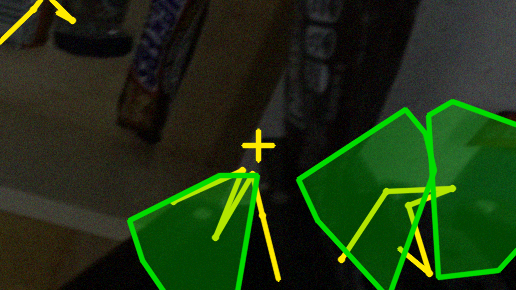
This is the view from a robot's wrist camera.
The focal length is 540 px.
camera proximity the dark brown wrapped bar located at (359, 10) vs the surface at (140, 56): the dark brown wrapped bar located at (359, 10)
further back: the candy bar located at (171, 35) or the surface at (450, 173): the candy bar located at (171, 35)
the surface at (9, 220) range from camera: 1.147 m
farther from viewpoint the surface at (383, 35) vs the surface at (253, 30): the surface at (253, 30)
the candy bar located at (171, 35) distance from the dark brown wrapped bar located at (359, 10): 0.189 m
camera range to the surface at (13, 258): 1.192 m
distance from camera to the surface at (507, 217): 0.122 m
